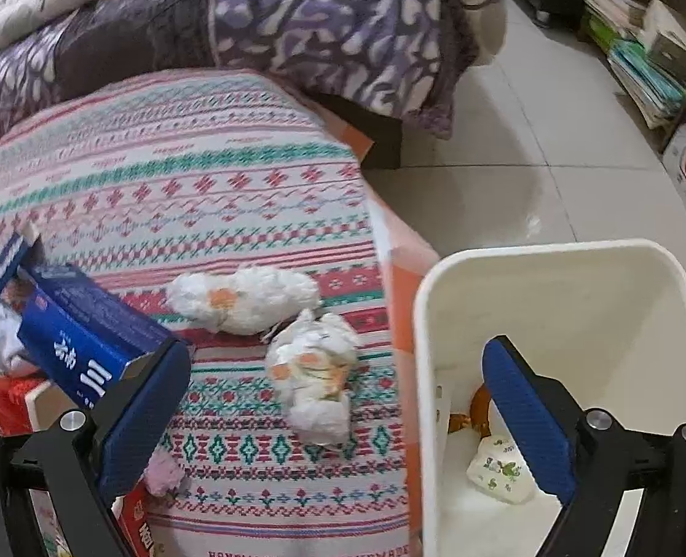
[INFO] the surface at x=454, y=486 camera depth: 0.382 m.
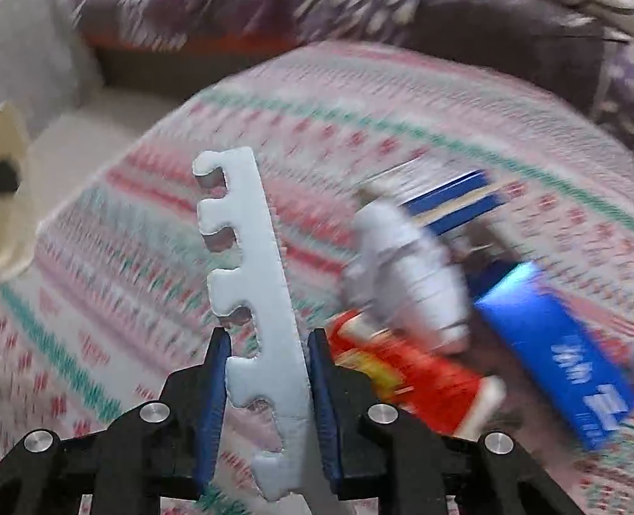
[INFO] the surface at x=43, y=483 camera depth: 0.048 m.
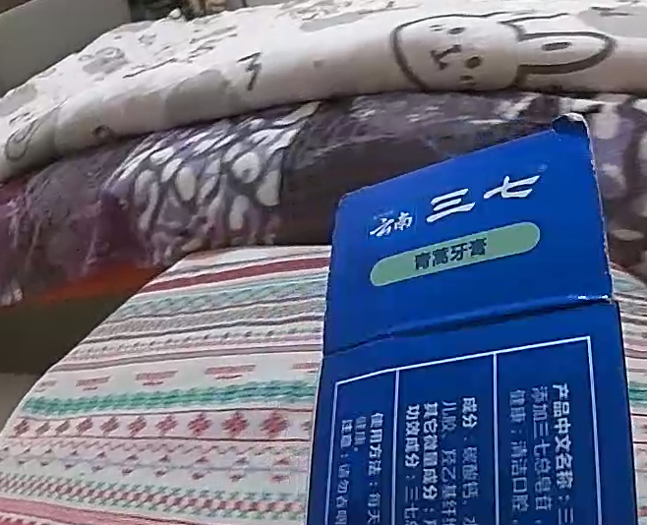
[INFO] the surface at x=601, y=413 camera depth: 0.083 m.
